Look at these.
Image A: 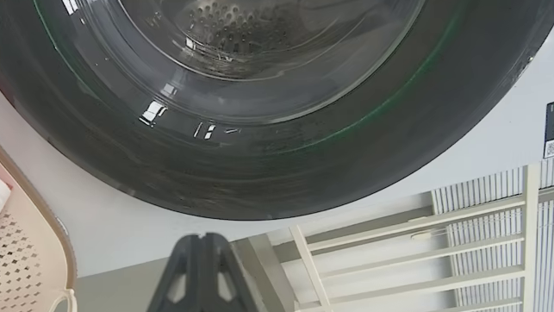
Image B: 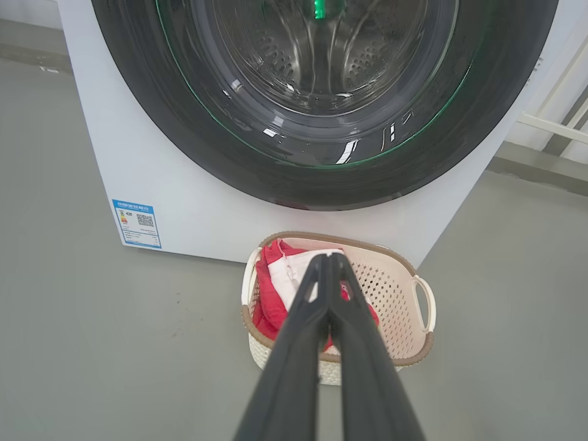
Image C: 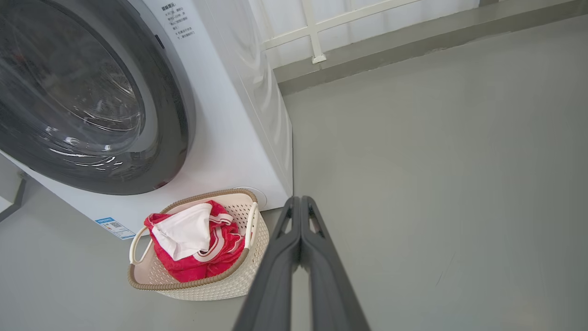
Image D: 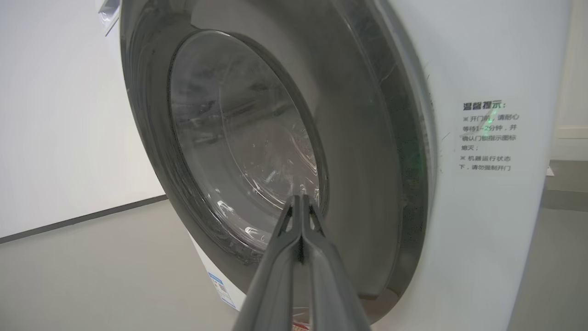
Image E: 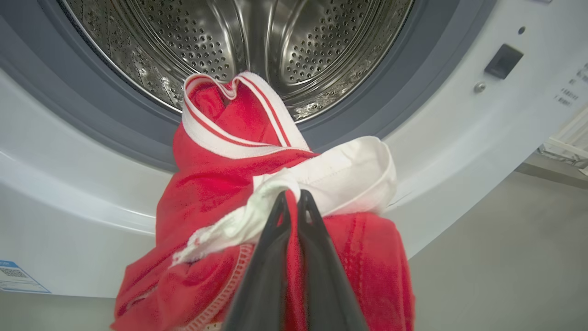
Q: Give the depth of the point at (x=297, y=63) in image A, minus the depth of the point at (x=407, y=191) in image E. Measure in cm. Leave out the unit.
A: 22.6
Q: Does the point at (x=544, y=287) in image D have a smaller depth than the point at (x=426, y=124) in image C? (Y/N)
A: Y.
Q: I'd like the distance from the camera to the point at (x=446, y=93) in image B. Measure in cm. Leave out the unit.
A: 38.5
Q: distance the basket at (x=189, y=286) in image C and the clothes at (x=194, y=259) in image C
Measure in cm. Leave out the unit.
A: 12.2
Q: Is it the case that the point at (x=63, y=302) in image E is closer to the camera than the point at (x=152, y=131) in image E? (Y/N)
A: N.
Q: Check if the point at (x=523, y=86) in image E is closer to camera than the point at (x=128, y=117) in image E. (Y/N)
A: Y.
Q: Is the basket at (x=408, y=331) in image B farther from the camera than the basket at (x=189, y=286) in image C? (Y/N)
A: Y.
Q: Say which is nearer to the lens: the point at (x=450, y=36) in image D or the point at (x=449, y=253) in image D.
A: point at (x=450, y=36) in image D
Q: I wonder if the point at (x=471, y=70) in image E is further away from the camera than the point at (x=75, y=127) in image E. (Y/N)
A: N.
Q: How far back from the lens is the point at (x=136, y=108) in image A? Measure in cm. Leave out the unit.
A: 45.4
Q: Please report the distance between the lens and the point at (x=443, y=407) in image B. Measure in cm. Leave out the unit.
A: 50.9
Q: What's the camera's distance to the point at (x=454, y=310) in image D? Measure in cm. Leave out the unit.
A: 22.5
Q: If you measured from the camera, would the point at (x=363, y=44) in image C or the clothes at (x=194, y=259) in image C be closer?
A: clothes at (x=194, y=259) in image C
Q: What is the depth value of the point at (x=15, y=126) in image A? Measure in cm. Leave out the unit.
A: 44.8
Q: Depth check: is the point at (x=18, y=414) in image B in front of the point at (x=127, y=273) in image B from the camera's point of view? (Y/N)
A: Y.
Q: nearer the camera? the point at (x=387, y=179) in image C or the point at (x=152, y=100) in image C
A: point at (x=152, y=100) in image C
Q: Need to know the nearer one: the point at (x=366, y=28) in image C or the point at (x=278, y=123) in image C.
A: point at (x=278, y=123) in image C
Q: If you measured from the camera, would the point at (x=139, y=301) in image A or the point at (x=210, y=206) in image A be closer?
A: point at (x=210, y=206) in image A
